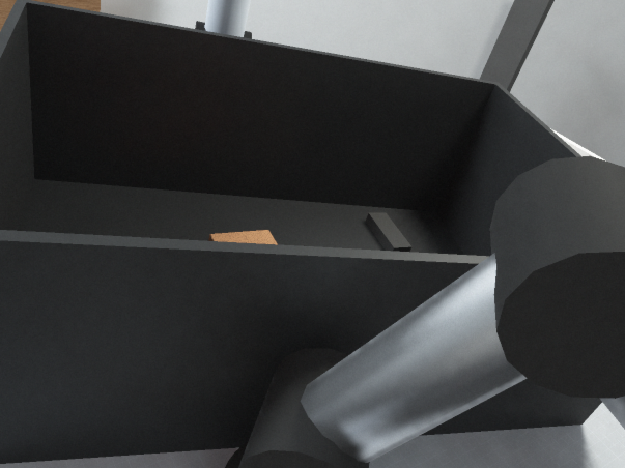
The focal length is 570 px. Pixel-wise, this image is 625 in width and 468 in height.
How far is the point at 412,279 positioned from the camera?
403 mm

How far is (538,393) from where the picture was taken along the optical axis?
0.549 m

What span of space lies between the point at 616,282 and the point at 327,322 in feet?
0.724

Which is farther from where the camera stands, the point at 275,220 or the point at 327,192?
the point at 327,192

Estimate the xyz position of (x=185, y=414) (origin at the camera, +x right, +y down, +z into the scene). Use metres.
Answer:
(-0.100, 0.142, 0.441)

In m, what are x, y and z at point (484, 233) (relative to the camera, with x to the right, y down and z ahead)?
(0.238, -0.001, 0.783)

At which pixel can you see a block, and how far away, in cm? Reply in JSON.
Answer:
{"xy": [387, 232], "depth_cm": 79.0}

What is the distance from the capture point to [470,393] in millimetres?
294

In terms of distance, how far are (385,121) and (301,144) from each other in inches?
4.70

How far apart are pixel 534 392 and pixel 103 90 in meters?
0.573

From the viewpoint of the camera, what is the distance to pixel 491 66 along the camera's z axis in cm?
248.3

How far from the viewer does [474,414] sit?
1.792 feet

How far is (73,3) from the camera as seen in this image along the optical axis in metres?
2.177

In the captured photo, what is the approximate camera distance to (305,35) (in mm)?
2667

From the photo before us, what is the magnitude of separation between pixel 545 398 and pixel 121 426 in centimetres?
39.9

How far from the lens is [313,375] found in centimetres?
38.2
